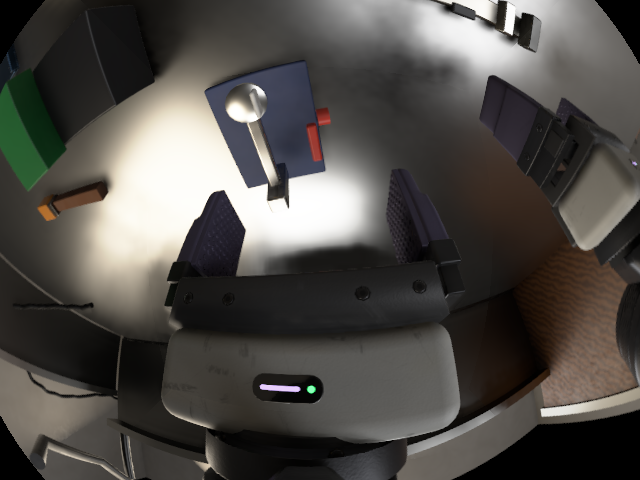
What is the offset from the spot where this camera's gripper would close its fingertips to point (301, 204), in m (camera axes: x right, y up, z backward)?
(-0.017, 0.023, -0.148)

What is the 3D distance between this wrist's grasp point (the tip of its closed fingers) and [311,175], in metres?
0.125

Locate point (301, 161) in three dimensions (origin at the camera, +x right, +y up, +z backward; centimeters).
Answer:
(-1.9, 8.0, -21.5)

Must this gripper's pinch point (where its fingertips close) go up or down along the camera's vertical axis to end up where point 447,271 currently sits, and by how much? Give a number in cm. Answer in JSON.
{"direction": "down", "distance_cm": 3.4}

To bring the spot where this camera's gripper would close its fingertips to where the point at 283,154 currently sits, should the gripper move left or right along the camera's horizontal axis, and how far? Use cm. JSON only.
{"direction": "left", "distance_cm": 3.0}

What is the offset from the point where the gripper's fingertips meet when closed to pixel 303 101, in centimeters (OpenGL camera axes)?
(-0.8, 9.7, -3.5)

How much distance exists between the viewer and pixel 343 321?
58 mm

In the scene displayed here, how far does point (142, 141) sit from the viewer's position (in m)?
0.164

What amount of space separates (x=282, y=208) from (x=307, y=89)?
0.105m

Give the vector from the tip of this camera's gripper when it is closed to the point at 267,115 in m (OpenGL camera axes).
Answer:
(-0.040, 0.088, -0.041)

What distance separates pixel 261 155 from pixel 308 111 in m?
0.065

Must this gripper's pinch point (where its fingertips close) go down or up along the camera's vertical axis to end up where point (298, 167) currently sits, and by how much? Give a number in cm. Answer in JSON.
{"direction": "up", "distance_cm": 5.3}

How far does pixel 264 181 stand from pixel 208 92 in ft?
0.371

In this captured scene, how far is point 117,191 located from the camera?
0.201 meters

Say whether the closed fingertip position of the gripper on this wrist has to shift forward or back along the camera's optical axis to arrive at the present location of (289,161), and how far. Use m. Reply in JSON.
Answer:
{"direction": "forward", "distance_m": 0.084}

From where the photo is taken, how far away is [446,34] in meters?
0.114

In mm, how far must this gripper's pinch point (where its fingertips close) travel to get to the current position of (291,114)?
101

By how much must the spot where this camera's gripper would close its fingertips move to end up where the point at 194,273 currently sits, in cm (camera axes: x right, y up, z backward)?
(-5.1, -3.8, 4.0)

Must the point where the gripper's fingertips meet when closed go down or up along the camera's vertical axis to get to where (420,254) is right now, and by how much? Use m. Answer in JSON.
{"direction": "down", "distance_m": 0.029}

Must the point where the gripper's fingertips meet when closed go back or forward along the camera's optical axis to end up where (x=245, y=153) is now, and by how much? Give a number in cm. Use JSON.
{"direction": "forward", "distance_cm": 6.8}
